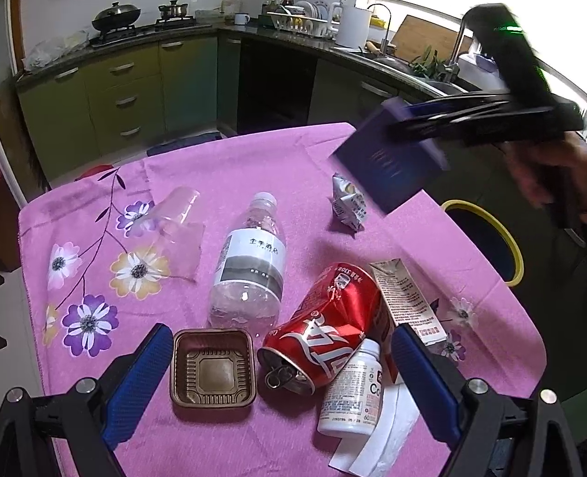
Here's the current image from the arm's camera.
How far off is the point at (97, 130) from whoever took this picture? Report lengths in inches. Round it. It's about 52 in away.
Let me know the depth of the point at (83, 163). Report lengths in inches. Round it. Looks like 55 in.
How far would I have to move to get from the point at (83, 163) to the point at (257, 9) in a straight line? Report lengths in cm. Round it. About 163 cm.
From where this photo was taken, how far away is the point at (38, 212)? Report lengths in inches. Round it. I'd estimate 12 in.
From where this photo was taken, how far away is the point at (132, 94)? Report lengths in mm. 1338 mm, roughly.
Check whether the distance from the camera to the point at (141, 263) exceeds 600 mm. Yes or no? no
